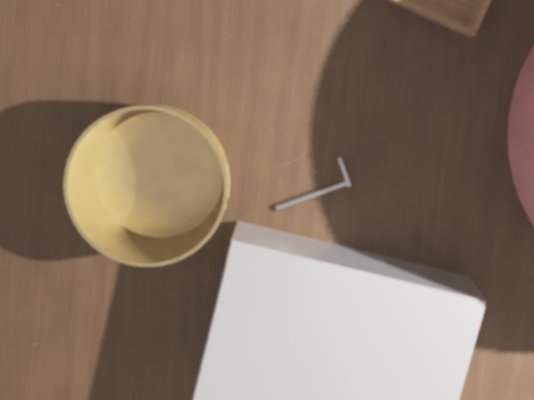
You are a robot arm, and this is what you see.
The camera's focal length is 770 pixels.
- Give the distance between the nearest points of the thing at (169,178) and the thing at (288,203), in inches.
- around 1.0 inches
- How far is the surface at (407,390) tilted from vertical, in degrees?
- around 90 degrees
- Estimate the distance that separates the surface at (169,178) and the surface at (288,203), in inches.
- around 2.4 inches
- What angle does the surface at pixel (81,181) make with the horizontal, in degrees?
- around 84 degrees
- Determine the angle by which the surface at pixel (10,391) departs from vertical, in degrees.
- around 90 degrees
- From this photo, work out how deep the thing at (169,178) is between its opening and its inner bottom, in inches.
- around 1.4 inches
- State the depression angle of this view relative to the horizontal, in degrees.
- around 79 degrees
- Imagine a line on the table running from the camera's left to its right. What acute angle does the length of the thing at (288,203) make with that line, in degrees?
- around 20 degrees
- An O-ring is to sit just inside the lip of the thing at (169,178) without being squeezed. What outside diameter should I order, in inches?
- around 2.8 inches
